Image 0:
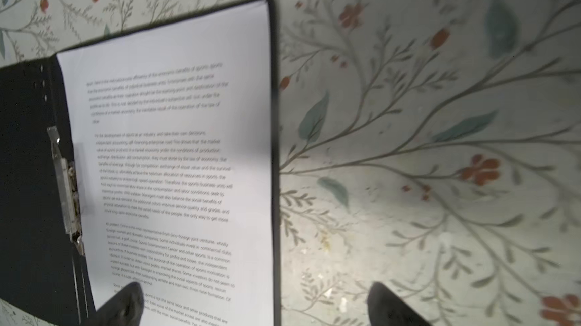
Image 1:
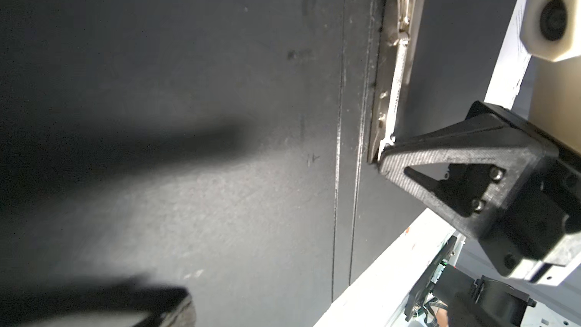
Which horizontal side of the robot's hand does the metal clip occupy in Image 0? left
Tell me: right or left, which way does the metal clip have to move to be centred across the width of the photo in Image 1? left
